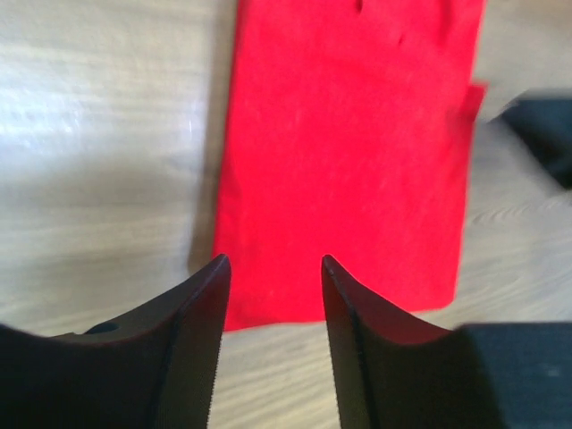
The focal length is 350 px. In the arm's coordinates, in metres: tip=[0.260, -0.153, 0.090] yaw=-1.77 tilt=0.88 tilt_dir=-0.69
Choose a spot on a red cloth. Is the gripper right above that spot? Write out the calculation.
Red cloth: pixel (354, 105)
Spot straight below the gripper: (222, 238)
Error right in the picture ~ 0.103 m
Error up in the picture ~ 0.086 m
Picture right, in the arm's axes = (cos(yaw), sin(yaw)) = (cos(-1.77), sin(-1.77)) = (-0.198, -0.980)
Picture up, in the arm's axes = (-sin(yaw), cos(yaw)) = (0.980, -0.198)
Move = error right * picture right + error up * picture up = 0.103 * (-0.198, -0.980) + 0.086 * (0.980, -0.198) = (0.064, -0.118) m
Target = tip + move = (0.260, -0.153) + (0.064, -0.118) = (0.324, -0.271) m
Length of the move = sqrt(0.064**2 + (-0.118)**2) = 0.134 m
Lined up (within 0.02 m)? 0.134 >= 0.02, so no
